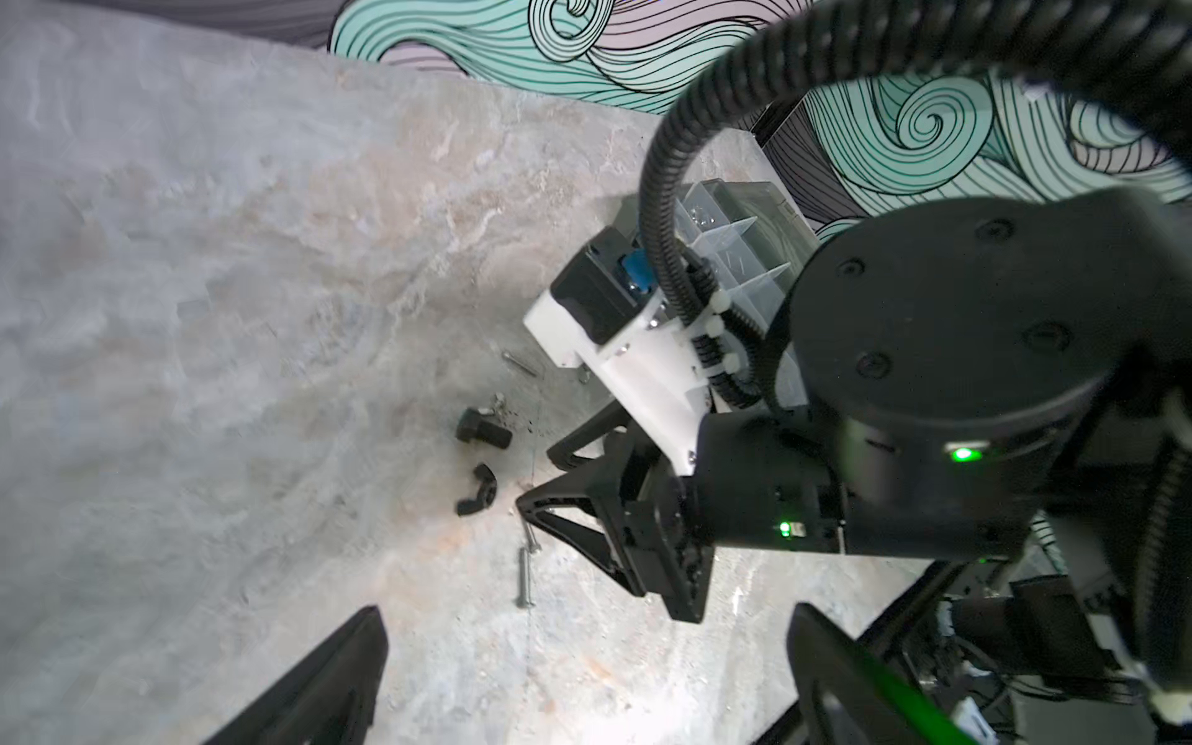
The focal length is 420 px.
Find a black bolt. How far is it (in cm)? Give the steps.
Location: (474, 428)
Opposite edges: (460, 419), (505, 448)
Size in the image = √((505 - 460)² + (448 - 419)²) = 54 px
Real size ≈ 4.2 cm
Distance = focal length · real size / size in the image = 420 · 4.2 / 54 = 32.7 cm
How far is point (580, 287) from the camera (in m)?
0.156
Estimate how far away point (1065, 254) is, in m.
0.085
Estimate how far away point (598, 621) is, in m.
0.315
